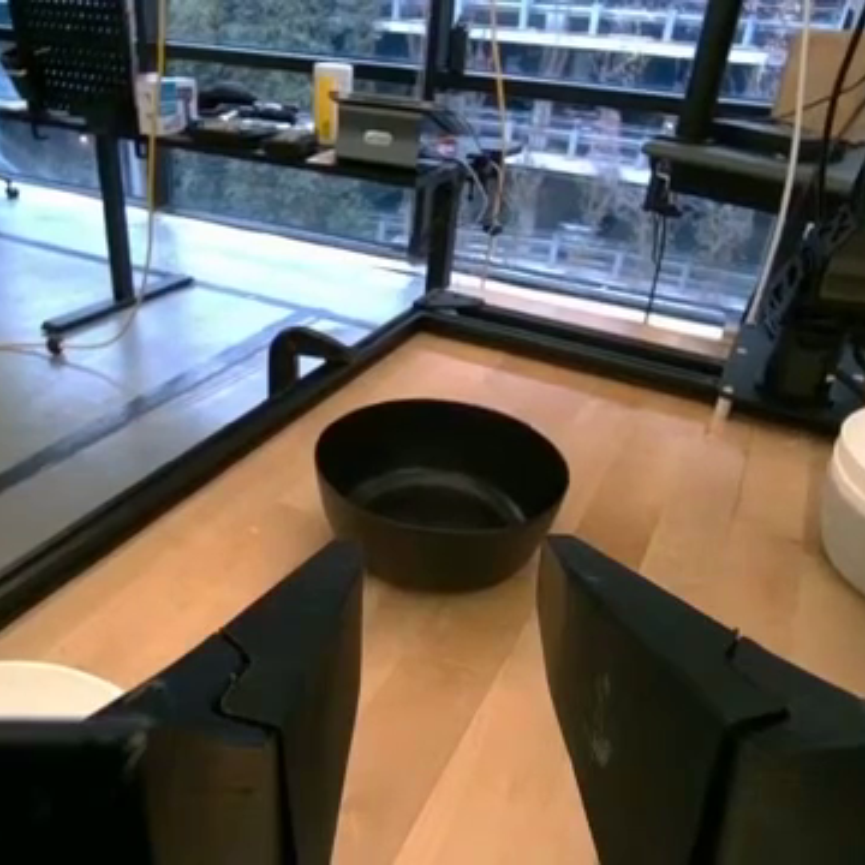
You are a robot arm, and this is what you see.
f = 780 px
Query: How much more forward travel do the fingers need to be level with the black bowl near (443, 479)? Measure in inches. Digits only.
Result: 16.4
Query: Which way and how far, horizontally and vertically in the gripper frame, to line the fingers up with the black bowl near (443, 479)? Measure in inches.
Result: 1.2 right / 6.3 down
